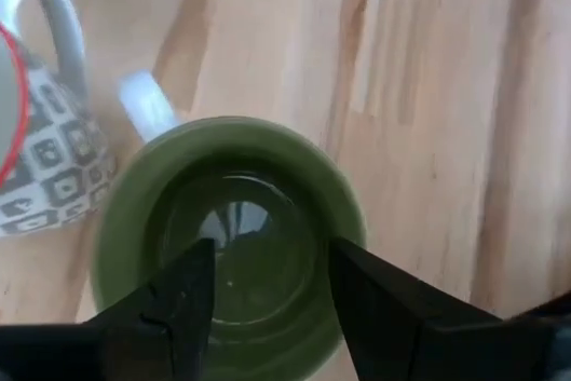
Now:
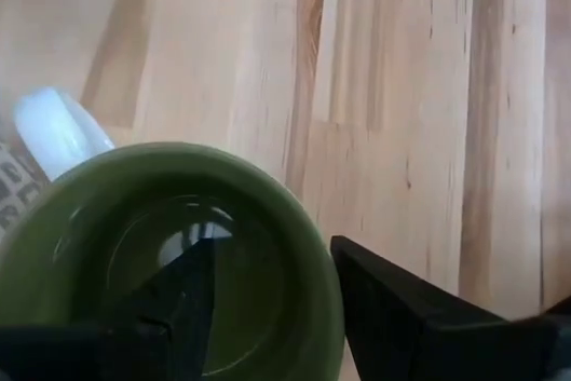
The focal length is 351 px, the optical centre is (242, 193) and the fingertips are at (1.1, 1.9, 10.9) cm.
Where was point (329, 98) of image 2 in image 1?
[366, 92]
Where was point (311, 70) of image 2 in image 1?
[350, 66]
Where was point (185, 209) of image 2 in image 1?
[231, 183]
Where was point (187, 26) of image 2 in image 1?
[243, 22]
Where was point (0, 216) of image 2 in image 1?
[92, 173]
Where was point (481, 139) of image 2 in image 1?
[506, 136]
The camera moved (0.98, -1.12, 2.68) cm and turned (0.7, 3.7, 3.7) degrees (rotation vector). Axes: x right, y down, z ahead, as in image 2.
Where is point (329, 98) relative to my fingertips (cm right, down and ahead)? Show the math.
In image 1: (366, 92)
Lens distortion: small
With the camera's turn undone = (366, 92) rotated by (-0.7, -3.7, -3.7) degrees = (334, 92)
Parallax in y = 92 − 98 = -6 px, too small to triangulate
Depth by eye ≈ 19.2 cm
Right of the camera = (x − centre x) × depth ÷ focal length = (329 − 242) × 19.2 ÷ 351 = 4.8 cm
Down from the camera = (y − centre y) × depth ÷ focal length = (98 − 193) × 19.2 ÷ 351 = -5.2 cm
Offset = (right, down, depth) − fingertips = (4.8, -5.2, 19.2) − (1.1, 1.9, 10.9) = (3.7, -7.1, 8.3) cm
Would closing now pinch that exact spot? no
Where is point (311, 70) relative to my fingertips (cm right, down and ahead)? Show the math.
In image 1: (350, 66)
Lens distortion: small
With the camera's turn undone = (350, 66) rotated by (-0.7, -3.7, -3.7) degrees = (317, 67)
Parallax in x = 317 − 311 = 6 px, too small to triangulate
Depth by eye ≈ 19.3 cm
Right of the camera = (x − centre x) × depth ÷ focal length = (311 − 242) × 19.3 ÷ 351 = 3.8 cm
Down from the camera = (y − centre y) × depth ÷ focal length = (70 − 193) × 19.3 ÷ 351 = -6.8 cm
Offset = (right, down, depth) − fingertips = (3.8, -6.8, 19.3) − (1.1, 1.9, 10.9) = (2.7, -8.7, 8.4) cm
Would closing now pinch that exact spot? no
